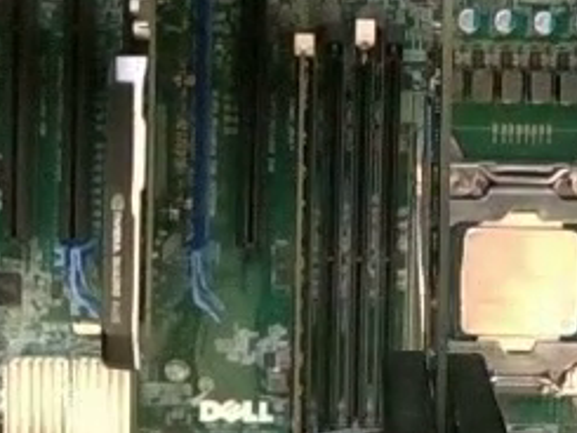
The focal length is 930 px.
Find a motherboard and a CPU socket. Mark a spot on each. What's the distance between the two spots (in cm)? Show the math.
Motherboard: pixel (220, 140), depth ≈ 33.1 cm
CPU socket: pixel (535, 229), depth ≈ 32.8 cm
Gap across the image ≈ 11.6 cm
Depth gap = 33.1 - 32.8 = 0.3 cm
Distance = sqrt(gap across the image^2 + depth gap^2) = sqrt(11.6^2 + 0.3^2) = 11.6 cm
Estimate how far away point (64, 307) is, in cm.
33.1
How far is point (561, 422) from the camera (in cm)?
33.3
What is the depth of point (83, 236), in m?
0.33
